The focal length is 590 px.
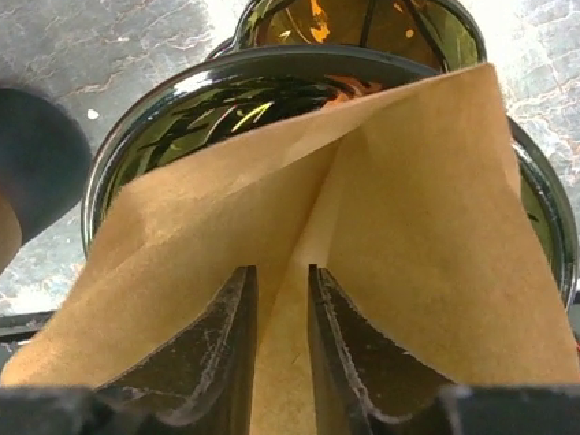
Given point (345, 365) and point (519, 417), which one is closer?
point (519, 417)

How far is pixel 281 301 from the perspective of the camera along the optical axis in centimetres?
13.0

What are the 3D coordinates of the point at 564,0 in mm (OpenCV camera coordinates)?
(130, -103, 278)

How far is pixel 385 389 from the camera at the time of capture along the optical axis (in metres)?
0.076

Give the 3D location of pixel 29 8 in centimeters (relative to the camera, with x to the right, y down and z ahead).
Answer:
(-14.3, -11.5, 32.0)

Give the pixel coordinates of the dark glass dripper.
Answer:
[177, 121]

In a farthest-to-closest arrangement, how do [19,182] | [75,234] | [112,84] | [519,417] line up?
[75,234] > [112,84] > [19,182] > [519,417]

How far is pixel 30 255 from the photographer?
436 mm

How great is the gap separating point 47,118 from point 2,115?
0.96 inches

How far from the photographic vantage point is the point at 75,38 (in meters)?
0.327

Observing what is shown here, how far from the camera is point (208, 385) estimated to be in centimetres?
7.8

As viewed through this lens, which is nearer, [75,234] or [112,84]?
[112,84]

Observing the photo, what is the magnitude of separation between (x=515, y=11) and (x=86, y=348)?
258 mm

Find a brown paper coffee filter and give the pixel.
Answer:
(423, 223)

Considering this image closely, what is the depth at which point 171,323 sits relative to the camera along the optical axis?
0.390 feet

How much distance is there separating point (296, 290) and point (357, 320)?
26 mm

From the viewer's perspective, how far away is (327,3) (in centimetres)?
15.9

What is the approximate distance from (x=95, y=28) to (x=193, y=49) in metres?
0.056

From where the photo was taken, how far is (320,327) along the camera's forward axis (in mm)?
105
